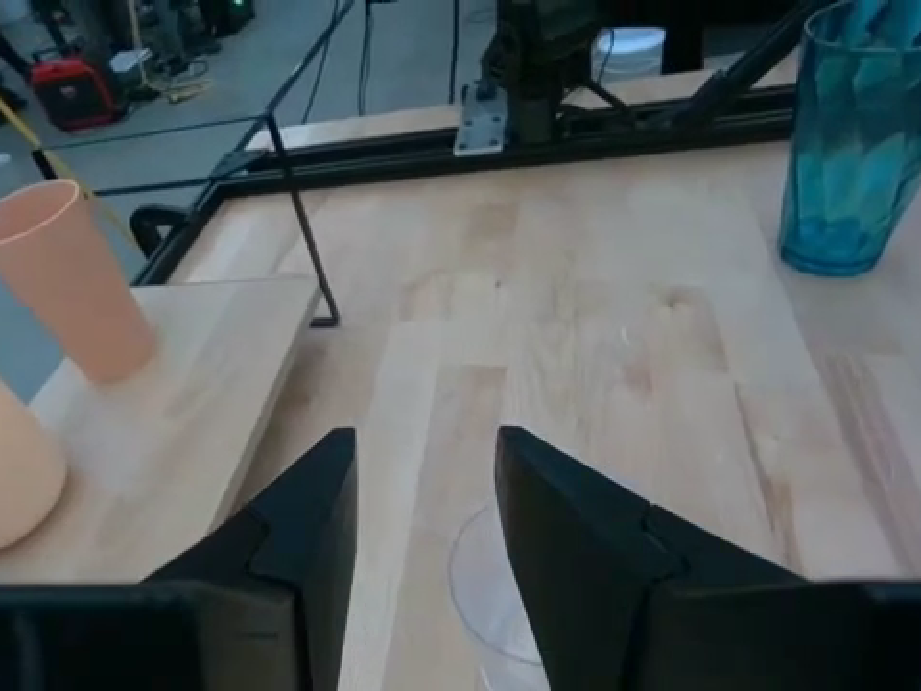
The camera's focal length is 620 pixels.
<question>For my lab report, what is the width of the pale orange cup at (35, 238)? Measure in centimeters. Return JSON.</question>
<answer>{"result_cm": 6.4}</answer>
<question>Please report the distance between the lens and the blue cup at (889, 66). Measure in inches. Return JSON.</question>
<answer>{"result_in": 13.0}</answer>
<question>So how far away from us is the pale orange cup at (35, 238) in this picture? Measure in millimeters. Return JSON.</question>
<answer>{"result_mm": 365}</answer>
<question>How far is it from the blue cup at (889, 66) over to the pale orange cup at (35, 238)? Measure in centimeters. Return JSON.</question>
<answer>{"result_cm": 48.6}</answer>
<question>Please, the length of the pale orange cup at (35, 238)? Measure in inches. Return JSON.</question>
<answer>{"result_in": 5.6}</answer>
